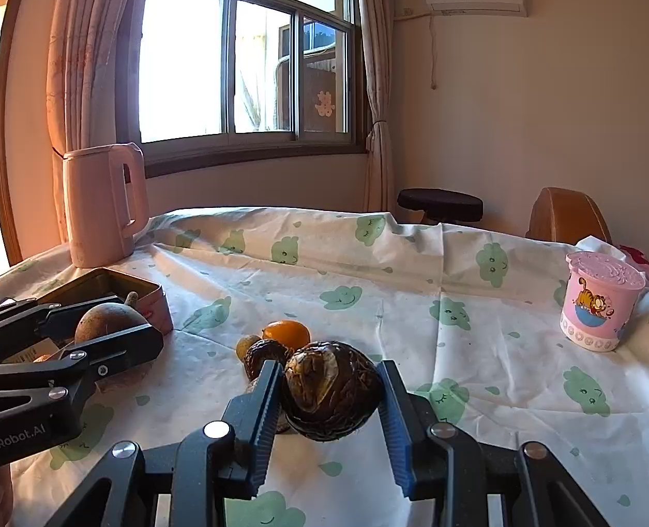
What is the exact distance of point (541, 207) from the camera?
4.328 feet

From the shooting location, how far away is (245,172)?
5.171 ft

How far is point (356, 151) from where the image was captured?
2.281 metres

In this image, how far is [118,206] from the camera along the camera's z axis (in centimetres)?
47.7

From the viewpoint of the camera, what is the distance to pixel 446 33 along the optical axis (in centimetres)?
191.8

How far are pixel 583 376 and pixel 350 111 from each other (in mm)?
2354

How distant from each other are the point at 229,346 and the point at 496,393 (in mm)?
233

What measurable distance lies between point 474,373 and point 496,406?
0.039m

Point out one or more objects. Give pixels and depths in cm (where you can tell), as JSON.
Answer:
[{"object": "window", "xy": [245, 69]}, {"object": "tablecloth", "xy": [426, 292], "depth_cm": 37.1}]

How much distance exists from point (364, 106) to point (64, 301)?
2402 mm

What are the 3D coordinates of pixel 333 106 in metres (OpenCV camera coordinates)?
(0.064, -1.172, 2.167)

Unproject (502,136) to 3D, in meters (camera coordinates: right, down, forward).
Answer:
(1.311, -0.970, 1.962)

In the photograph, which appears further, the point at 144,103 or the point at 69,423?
the point at 144,103

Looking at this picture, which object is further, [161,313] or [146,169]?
[146,169]

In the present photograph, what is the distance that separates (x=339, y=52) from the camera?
203.9 cm

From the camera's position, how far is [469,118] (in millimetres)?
2075

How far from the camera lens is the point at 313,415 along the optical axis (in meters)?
0.094

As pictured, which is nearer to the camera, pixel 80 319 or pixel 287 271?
pixel 80 319
